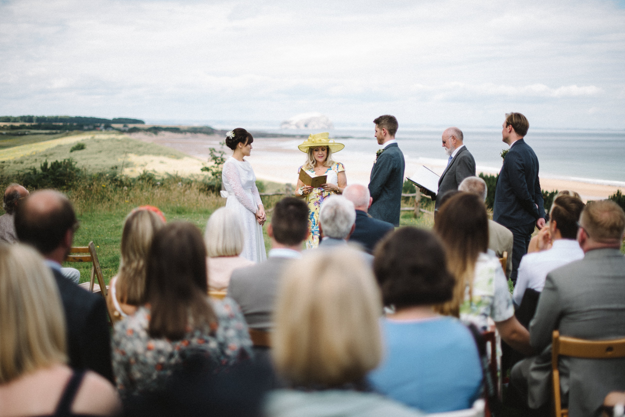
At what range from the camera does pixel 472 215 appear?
2.84 metres

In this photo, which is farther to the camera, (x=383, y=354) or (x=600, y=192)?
(x=600, y=192)

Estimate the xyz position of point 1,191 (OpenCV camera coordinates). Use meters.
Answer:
(-8.63, -0.47, 12.74)

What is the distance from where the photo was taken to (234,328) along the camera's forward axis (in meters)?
2.37

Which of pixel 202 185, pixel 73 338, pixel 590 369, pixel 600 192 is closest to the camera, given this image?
pixel 73 338

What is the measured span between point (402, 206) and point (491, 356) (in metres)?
13.6

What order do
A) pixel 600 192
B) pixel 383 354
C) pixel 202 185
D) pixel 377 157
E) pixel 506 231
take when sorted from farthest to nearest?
pixel 600 192 > pixel 202 185 > pixel 377 157 > pixel 506 231 > pixel 383 354

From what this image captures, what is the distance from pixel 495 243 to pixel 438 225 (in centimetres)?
157

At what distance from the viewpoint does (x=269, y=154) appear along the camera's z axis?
57.0 metres

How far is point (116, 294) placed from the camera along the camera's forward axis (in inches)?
115

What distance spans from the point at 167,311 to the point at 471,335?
141cm

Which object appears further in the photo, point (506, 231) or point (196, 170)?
point (196, 170)

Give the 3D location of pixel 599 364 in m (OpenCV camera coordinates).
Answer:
(1.65, 0.90, 2.65)

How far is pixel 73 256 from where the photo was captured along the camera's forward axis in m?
4.91

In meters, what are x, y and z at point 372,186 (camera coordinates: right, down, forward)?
(0.84, -0.31, 6.45)

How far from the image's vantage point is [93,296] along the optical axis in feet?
7.49

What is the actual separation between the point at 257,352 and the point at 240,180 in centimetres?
396

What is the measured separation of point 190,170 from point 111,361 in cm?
2415

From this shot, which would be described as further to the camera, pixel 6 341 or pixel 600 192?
pixel 600 192

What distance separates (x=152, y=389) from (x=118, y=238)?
8.12 meters

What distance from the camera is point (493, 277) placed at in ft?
9.18

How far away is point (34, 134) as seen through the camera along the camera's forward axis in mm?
31156

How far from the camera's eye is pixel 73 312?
2221 mm
